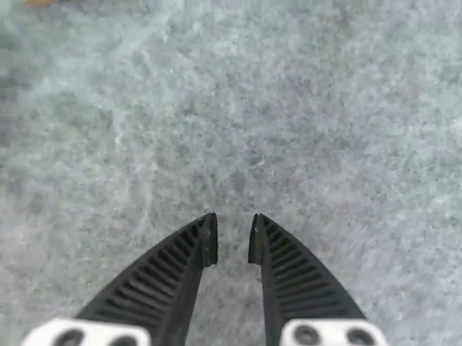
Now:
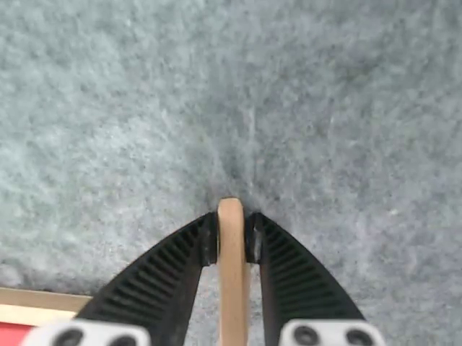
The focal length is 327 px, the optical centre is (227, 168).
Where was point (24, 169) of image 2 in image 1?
out of view
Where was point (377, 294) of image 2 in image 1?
[241, 17]
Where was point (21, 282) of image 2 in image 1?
out of view
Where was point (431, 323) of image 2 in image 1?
[302, 60]
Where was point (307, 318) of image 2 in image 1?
on the gripper
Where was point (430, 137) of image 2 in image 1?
out of view
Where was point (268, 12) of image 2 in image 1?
out of view
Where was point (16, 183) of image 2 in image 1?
out of view
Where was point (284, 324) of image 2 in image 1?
on the gripper
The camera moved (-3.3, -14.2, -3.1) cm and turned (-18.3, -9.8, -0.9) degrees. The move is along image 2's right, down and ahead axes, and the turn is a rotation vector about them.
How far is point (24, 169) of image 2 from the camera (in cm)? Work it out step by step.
Match in image 1: out of view, so can't triangulate
Estimated depth ≈ 11.7 cm
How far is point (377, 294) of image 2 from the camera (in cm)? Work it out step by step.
Match in image 1: (241, 17)
Lens distortion: small
With the camera's turn undone = (241, 17) rotated by (18.3, 9.8, 0.9) degrees = (313, -144)
Shift in y = -144 − 294 = -438 px
Pixels from centre = -144 − 168 = -312 px
Depth = (focal length × move down − pixels from centre × move ahead) / shift = (327 × (-14.2) − (-312) × (-3.1)) / (-438) = (-4643.4 − 967.2) / (-438) = -5610.6 / (-438) = 12.8 cm
